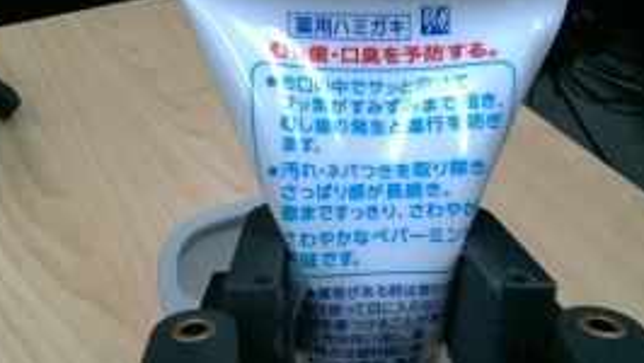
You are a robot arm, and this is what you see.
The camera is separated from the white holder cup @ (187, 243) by 6.4 in.
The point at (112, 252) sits 11.6 in from the camera.
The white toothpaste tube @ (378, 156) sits 3.2 in from the camera.
